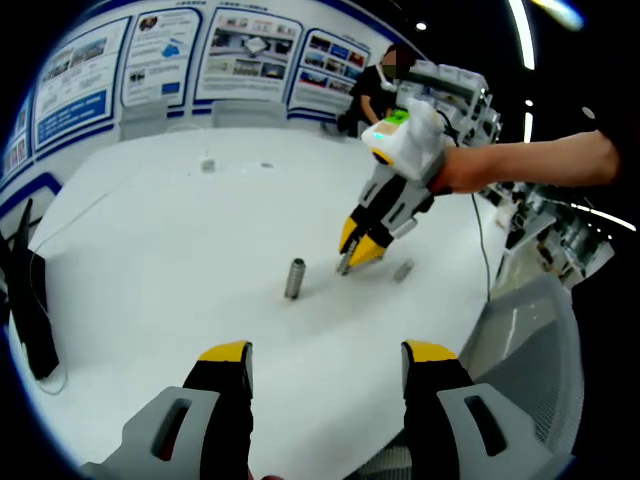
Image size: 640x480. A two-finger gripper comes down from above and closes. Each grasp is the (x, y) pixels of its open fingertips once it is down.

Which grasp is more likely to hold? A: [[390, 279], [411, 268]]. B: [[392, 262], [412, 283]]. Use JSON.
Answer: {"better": "B", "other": "finger_hits_object"}

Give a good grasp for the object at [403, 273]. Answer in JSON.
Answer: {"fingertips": [[395, 265], [412, 277]]}

